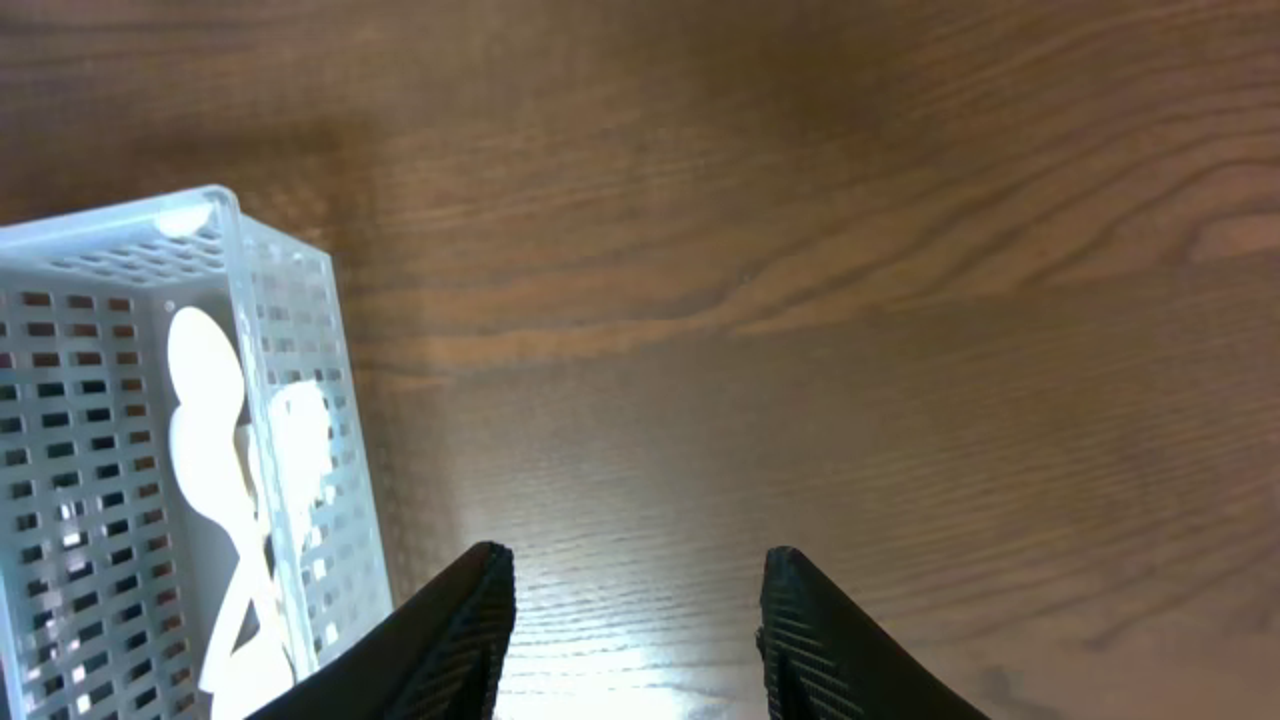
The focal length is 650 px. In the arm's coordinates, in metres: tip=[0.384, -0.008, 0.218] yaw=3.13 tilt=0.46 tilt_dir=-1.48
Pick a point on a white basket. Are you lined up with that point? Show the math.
White basket: at (113, 573)
Where the gripper would land: (660, 441)
Offset right in the image ≈ -0.249 m
Offset up in the image ≈ -0.060 m
Image right, in the arm's axes = (cos(yaw), sin(yaw)) = (cos(3.13), sin(3.13)) = (-1.000, 0.012)
Image up, in the arm's axes = (-sin(yaw), cos(yaw)) = (-0.012, -1.000)
Move = offset right · image right + offset up · image up = -0.249 · (-1.000, 0.012) + (-0.060) · (-0.012, -1.000) = (0.250, 0.057) m
New position = tip + move = (0.384, -0.008) + (0.250, 0.057) = (0.634, 0.049) m
Distance to move = √(0.250² + 0.057²) = 0.256 m
Lined up (within 0.02 m)? 0.256 ≥ 0.02, so no
